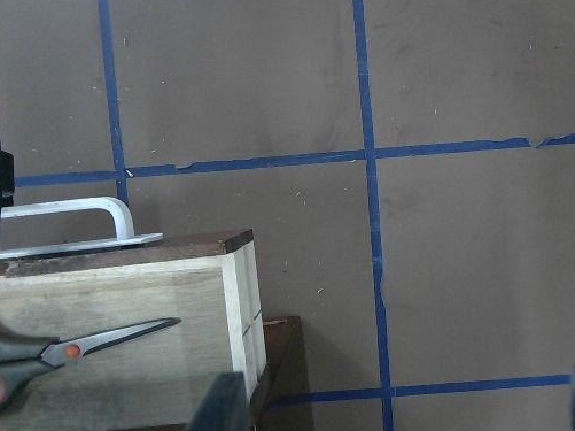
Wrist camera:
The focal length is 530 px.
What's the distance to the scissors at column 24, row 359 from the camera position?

It's roughly 0.393 m from the lens.

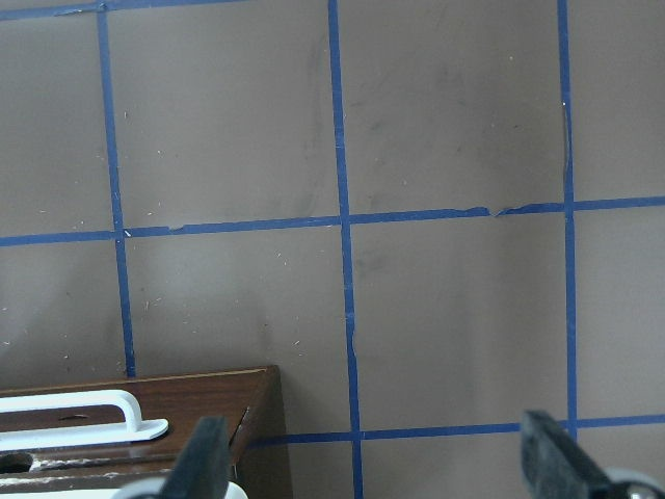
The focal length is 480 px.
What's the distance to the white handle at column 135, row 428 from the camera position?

It's roughly 0.402 m from the lens.

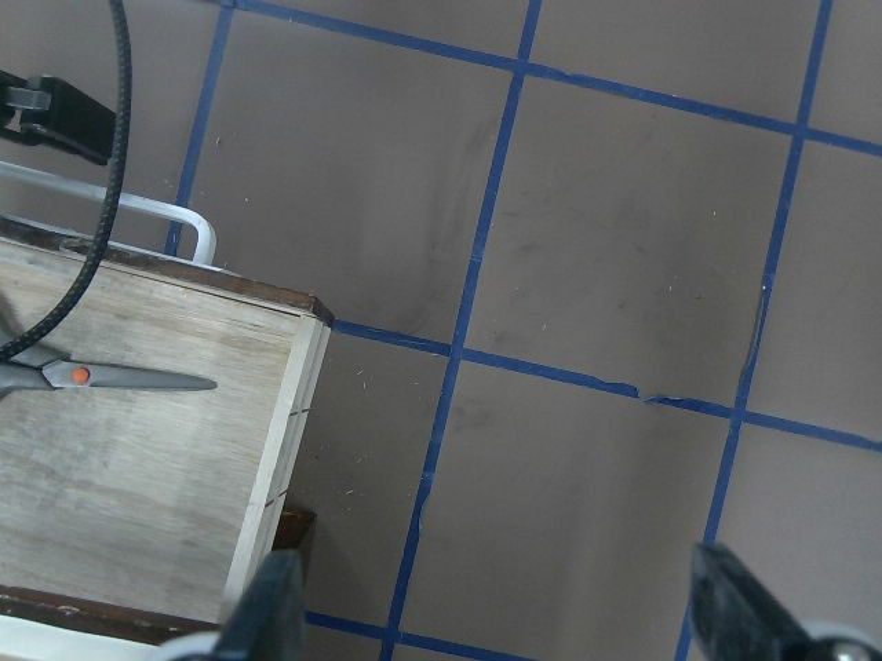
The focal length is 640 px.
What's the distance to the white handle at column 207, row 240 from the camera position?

It's roughly 0.379 m from the lens.

